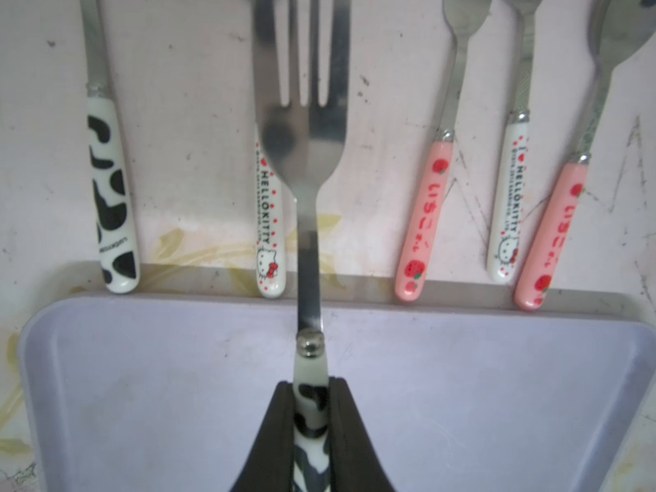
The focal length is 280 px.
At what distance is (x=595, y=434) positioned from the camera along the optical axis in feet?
0.746

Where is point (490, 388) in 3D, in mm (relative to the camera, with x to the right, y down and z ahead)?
(110, 91, 198)

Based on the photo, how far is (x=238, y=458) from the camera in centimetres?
17.9

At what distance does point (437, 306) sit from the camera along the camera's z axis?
174mm

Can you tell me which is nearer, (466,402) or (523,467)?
(466,402)

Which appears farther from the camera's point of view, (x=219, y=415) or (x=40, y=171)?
(x=219, y=415)

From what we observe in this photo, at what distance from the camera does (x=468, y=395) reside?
7.75 inches

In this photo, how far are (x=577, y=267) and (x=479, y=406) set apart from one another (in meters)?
0.107

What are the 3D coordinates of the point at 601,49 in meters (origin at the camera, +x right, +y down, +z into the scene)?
(0.136, -0.092, 0.145)

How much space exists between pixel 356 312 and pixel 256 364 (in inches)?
2.61

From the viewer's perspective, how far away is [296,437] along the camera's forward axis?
83mm

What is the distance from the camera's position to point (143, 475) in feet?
0.559

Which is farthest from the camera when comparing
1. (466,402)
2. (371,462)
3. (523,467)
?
(523,467)

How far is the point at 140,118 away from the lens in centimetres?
12.1

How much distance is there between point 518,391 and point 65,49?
1.028 feet

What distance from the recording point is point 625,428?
21.9 centimetres

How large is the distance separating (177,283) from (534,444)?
275 mm
